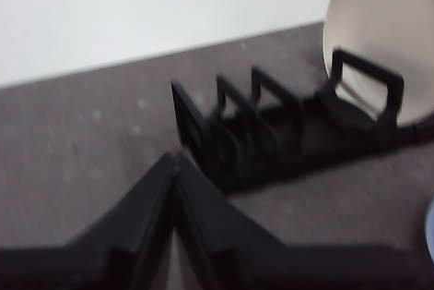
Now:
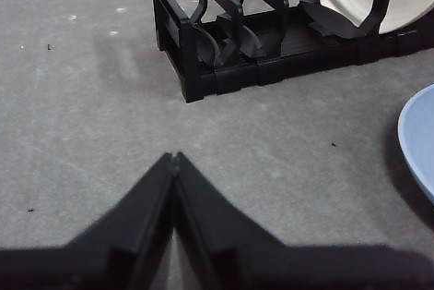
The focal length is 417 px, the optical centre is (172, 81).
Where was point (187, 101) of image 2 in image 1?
hidden
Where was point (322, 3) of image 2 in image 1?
[337, 92]
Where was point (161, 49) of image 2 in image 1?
[183, 146]
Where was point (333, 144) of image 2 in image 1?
hidden
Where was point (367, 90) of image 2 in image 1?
[391, 186]
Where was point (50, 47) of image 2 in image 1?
[77, 148]
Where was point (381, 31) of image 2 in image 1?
[398, 124]
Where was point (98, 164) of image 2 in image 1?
hidden
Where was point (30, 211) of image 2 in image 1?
out of view
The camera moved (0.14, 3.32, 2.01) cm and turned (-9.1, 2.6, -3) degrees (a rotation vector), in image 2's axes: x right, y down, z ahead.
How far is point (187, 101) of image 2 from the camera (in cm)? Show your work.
In image 1: hidden, so can't triangulate
Estimated depth: about 37.2 cm
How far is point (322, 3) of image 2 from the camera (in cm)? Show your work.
In image 1: (337, 92)
Lens distortion: small
Without the rotation = (337, 92) rotated by (9.1, -2.6, 3) degrees = (317, 34)
Disparity in y = 34 - 3 = 31 px
Pixels from centre = 34 - 81 = -47 px
Depth = (focal length * move down - pixels from centre * move ahead) / disparity = (417 * 3.32 - (-47) * 2.01) / 31 = (1384.44 - (-94.47)) / 31 = 1478.91 / 31 = 47.7 cm
